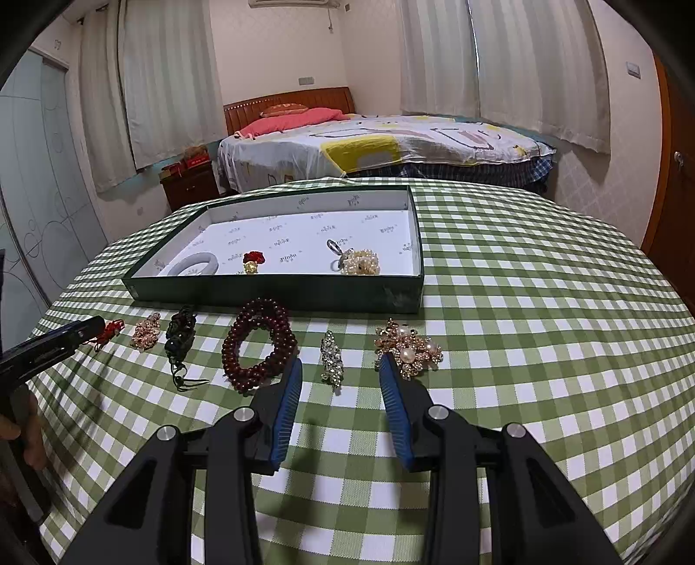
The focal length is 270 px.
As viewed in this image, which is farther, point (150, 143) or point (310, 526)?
point (150, 143)

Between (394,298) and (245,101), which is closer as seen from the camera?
(394,298)

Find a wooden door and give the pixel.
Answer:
(669,174)

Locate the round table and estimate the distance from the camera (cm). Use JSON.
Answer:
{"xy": [543, 304], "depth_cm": 18.3}

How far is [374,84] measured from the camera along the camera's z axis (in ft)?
6.560

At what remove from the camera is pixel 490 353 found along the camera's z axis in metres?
0.159

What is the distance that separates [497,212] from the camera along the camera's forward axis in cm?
33.1

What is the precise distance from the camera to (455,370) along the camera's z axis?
0.509 feet

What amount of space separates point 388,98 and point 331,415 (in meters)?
2.720

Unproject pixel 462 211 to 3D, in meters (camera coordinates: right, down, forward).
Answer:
(0.179, -0.125, 0.340)

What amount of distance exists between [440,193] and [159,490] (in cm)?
44.6

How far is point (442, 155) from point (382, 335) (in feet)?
2.518

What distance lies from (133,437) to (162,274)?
0.776ft

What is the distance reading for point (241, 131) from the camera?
1.892m

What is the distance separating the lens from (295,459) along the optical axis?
12.4 centimetres

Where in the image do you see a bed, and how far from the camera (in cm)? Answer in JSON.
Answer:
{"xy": [382, 148], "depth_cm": 60.5}

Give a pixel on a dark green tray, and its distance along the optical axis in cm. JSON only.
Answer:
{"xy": [278, 296], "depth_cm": 20.9}

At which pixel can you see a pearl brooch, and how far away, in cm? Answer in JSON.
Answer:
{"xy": [408, 346], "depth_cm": 15.8}

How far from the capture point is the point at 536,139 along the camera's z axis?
101.1 cm

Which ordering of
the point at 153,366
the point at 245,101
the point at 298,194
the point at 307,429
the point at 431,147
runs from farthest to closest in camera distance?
the point at 245,101
the point at 431,147
the point at 298,194
the point at 153,366
the point at 307,429

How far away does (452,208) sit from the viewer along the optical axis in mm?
347

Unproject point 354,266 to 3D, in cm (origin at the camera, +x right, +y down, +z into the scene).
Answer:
(1.3, -2.7, 22.2)
